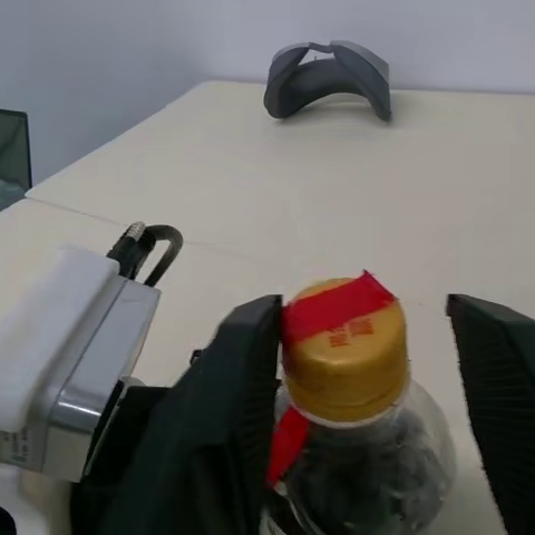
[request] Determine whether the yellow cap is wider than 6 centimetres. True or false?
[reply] false
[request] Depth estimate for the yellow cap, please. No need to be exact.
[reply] roughly 9 centimetres
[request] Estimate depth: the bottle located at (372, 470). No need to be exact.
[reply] roughly 11 centimetres
